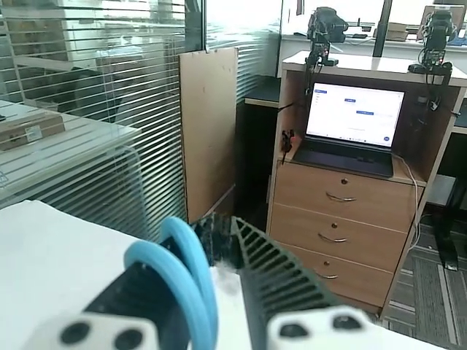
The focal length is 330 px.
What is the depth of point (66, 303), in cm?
46.5
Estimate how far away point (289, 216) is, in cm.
127.1
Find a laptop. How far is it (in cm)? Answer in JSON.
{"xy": [352, 119], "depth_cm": 124.7}
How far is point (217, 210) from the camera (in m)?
1.512
